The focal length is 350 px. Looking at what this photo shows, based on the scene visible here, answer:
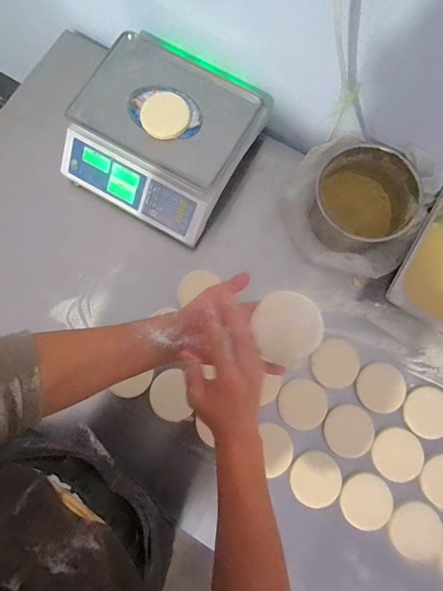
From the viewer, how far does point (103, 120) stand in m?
0.701

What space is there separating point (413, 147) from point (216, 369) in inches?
21.90

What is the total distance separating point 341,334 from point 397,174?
1.095ft

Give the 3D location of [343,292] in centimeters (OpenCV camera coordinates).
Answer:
(25.5, -0.7, 72.9)

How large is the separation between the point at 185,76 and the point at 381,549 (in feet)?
3.307

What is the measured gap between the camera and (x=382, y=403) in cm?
68.0

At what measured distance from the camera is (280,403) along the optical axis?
0.700m

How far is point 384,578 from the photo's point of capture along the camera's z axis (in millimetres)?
671

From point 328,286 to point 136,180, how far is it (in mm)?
451

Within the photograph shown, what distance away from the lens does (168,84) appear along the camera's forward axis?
0.704 metres

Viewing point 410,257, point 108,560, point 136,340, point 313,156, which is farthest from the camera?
point 313,156

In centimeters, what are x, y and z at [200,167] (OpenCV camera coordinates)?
(-4.0, -24.7, 67.6)

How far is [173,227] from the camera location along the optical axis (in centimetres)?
72.6

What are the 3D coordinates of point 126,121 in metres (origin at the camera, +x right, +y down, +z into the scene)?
(-0.188, -0.345, 0.695)

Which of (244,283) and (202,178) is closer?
(244,283)

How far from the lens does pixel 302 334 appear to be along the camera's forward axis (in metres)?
0.465

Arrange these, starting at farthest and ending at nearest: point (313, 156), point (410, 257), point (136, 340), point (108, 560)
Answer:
point (313, 156) > point (410, 257) > point (136, 340) > point (108, 560)

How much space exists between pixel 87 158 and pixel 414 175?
65.1 centimetres

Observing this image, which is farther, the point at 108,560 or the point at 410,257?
the point at 410,257

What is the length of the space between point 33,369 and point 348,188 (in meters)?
0.694

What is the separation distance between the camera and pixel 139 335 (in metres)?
0.444

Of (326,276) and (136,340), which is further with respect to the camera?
(326,276)

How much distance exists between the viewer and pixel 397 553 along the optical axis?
666 millimetres
